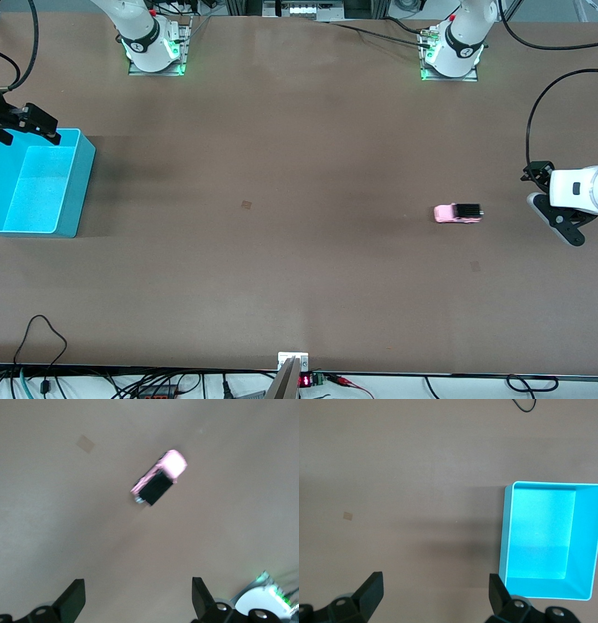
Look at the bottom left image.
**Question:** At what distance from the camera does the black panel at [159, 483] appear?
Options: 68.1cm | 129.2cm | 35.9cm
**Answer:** 35.9cm

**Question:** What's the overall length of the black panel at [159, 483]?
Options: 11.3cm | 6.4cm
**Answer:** 6.4cm

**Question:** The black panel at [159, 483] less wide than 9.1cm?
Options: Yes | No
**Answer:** Yes

